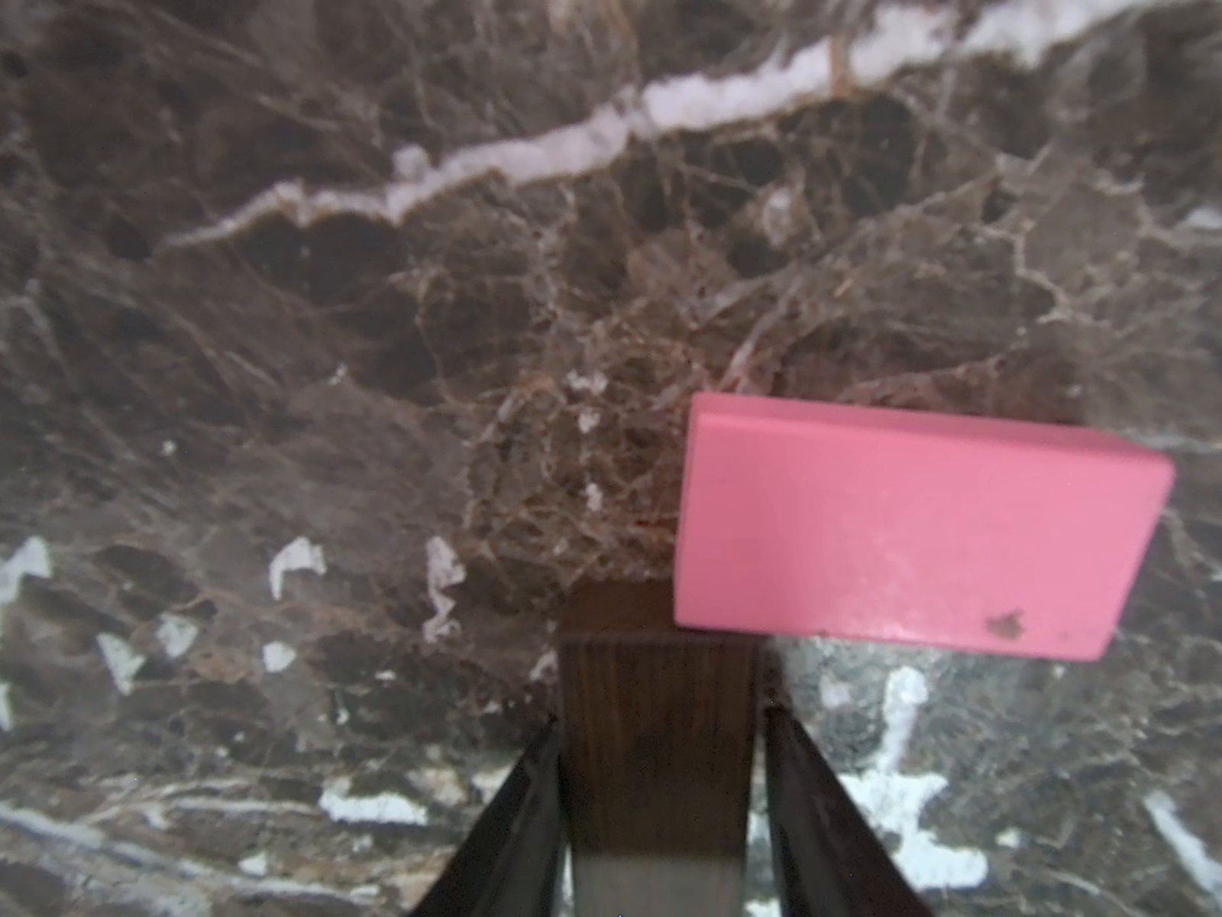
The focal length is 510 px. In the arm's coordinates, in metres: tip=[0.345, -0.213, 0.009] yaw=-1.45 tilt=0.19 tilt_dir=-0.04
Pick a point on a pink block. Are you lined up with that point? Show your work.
Pink block: pixel (870, 523)
Spot straight below the gripper: (669, 746)
Offset right in the image: about 0.026 m
Offset up in the image: about 0.048 m
Image right, in the arm's axes = (cos(yaw), sin(yaw)) = (cos(-1.45), sin(-1.45)) = (0.121, -0.993)
Image up, in the arm's axes = (-sin(yaw), cos(yaw)) = (0.993, 0.121)
Move = offset right * image right + offset up * image up = 0.026 * (0.121, -0.993) + 0.048 * (0.993, 0.121) = (0.051, -0.020) m
New position = tip + move = (0.345, -0.213) + (0.051, -0.020) = (0.396, -0.233) m
Distance to move = sqrt(0.051^2 + (-0.020)^2) = 0.055 m
Lined up (within 0.02 m)? 0.055 >= 0.02, so no
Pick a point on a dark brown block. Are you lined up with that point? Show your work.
Dark brown block: pixel (656, 682)
Spot straight below the gripper: (669, 746)
Offset right in the image: about -0.002 m
Offset up in the image: about 0.025 m
Image right, in the arm's axes = (cos(yaw), sin(yaw)) = (cos(-1.45), sin(-1.45)) = (0.121, -0.993)
Image up, in the arm's axes = (-sin(yaw), cos(yaw)) = (0.993, 0.121)
Move = offset right * image right + offset up * image up = -0.002 * (0.121, -0.993) + 0.025 * (0.993, 0.121) = (0.025, 0.005) m
New position = tip + move = (0.345, -0.213) + (0.025, 0.005) = (0.370, -0.208) m
Distance to move = sqrt(0.025^2 + 0.005^2) = 0.025 m
Lined up (within 0.02 m)? 0.025 >= 0.02, so no
